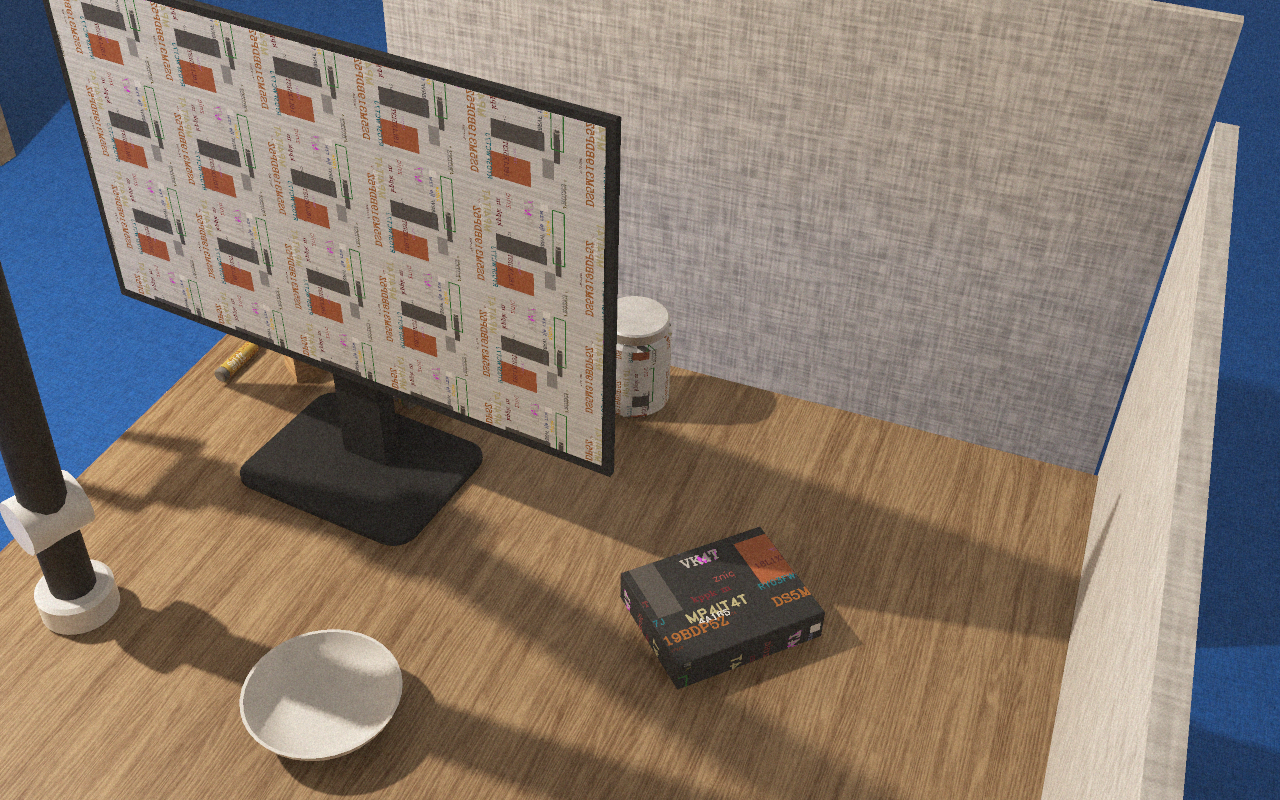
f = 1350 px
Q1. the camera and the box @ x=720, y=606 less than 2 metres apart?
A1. Yes.

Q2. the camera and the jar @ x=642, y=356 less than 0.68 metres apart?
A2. No.

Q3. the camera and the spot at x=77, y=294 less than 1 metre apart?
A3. No.

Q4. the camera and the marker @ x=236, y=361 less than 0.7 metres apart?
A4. No.

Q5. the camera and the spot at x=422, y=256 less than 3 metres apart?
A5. Yes.

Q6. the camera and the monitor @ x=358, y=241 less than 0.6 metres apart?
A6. No.

